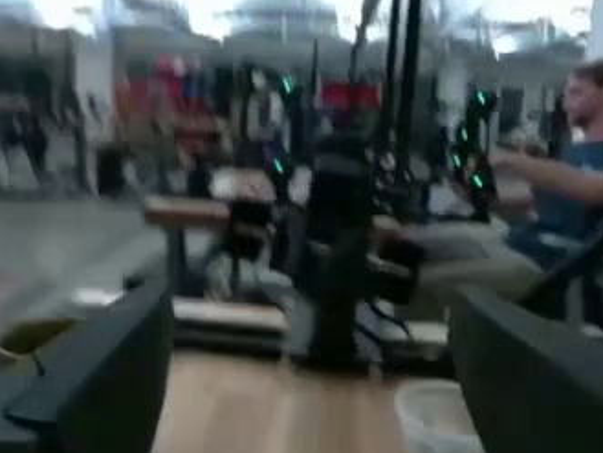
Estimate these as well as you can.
**What distance separates pixel (259, 389) from pixel (263, 250)? [cm] Return JSON.**
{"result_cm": 18.8}

**Pixel (103, 369) or pixel (171, 250), which one's closer? Return JSON.**
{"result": "pixel (103, 369)"}

**Say the depth of the table at (253, 437). [cm] Return JSON.**
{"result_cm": 58.7}

